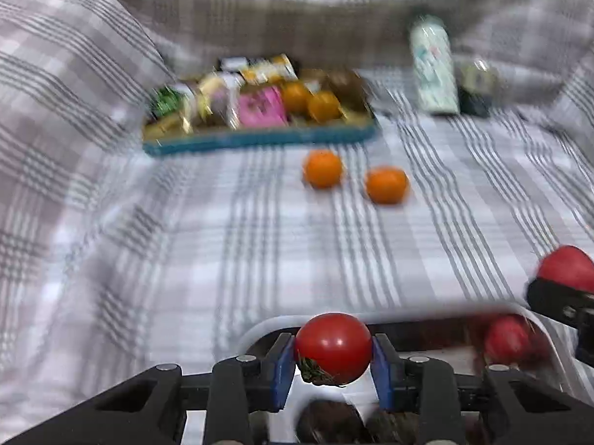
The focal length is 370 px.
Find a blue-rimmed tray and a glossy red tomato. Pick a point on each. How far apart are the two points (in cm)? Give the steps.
Blue-rimmed tray: pixel (259, 139), depth ≈ 41.9 cm
Glossy red tomato: pixel (333, 347), depth ≈ 13.2 cm
Difference in the image plane ≈ 19.7 cm
Depth difference = 41.9 - 13.2 = 28.7 cm
Distance = √(difference in the image plane² + depth difference²) = √(19.7² + 28.7²) = 34.8 cm
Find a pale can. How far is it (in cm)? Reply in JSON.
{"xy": [433, 66], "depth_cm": 49.7}
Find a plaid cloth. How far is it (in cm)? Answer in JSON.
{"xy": [186, 257], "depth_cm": 30.2}
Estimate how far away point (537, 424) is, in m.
0.06
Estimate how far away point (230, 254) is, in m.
0.31
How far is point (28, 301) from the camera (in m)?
0.26
